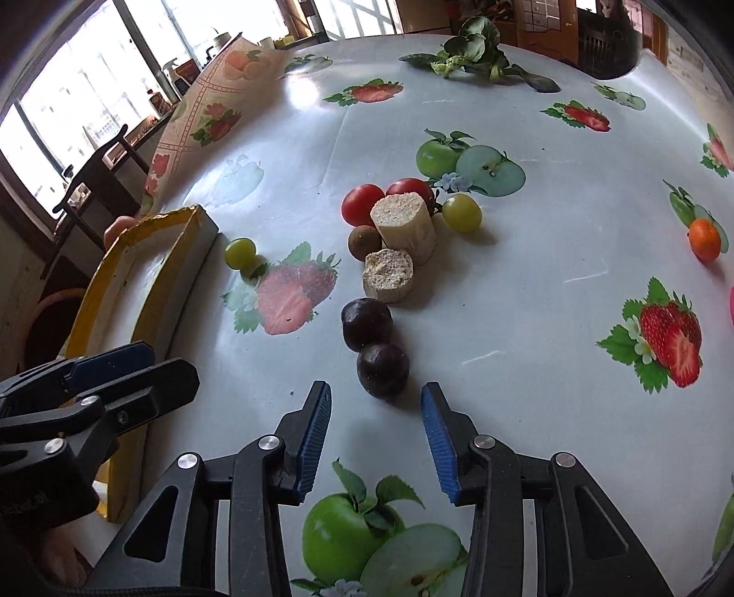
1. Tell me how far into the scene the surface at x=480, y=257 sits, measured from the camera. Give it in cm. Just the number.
16.0
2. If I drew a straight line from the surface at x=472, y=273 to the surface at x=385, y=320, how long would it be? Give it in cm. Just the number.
6.2
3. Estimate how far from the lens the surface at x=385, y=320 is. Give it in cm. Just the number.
13.7
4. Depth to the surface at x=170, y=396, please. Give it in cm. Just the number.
8.0
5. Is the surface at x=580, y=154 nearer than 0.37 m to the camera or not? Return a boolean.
True
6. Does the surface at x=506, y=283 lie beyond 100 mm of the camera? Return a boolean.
True
